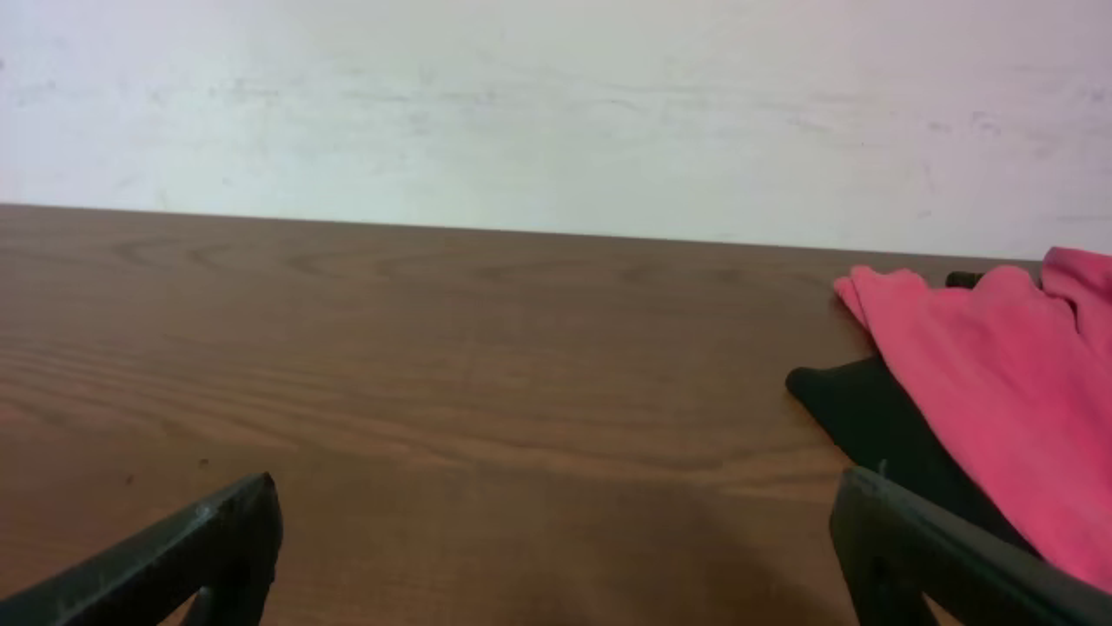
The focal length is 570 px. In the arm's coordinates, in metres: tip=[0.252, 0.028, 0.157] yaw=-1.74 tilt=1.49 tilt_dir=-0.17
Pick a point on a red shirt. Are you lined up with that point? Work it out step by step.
Red shirt: at (1006, 376)
Going straight down, the gripper lands: below the image
Gap right in the image ≈ 0.304 m
Gap up in the image ≈ 0.244 m
Image right, in the arm's axes = (cos(yaw), sin(yaw)) = (cos(-1.74), sin(-1.74)) = (-0.168, -0.986)
Image up, in the arm's axes = (-sin(yaw), cos(yaw)) = (0.986, -0.168)
Move = gap right × image right + gap up × image up = 0.304 × (-0.168, -0.986) + 0.244 × (0.986, -0.168) = (0.190, -0.341) m
New position = tip + move = (0.252, 0.028) + (0.190, -0.341) = (0.442, -0.313) m
Distance to move = √(0.190² + (-0.341)²) = 0.390 m
Lined up (within 0.02 m)? 0.390 ≥ 0.02, so no
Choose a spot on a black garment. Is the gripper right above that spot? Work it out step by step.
Black garment: at (878, 426)
Going straight down, the gripper lands: below the image
Gap right in the image ≈ 0.198 m
Gap up in the image ≈ 0.202 m
Image right, in the arm's axes = (cos(yaw), sin(yaw)) = (cos(-1.74), sin(-1.74)) = (-0.168, -0.986)
Image up, in the arm's axes = (-sin(yaw), cos(yaw)) = (0.986, -0.168)
Move = gap right × image right + gap up × image up = 0.198 × (-0.168, -0.986) + 0.202 × (0.986, -0.168) = (0.166, -0.229) m
New position = tip + move = (0.252, 0.028) + (0.166, -0.229) = (0.418, -0.201) m
Distance to move = √(0.166² + (-0.229)²) = 0.283 m
Lined up (within 0.02 m)? 0.283 ≥ 0.02, so no
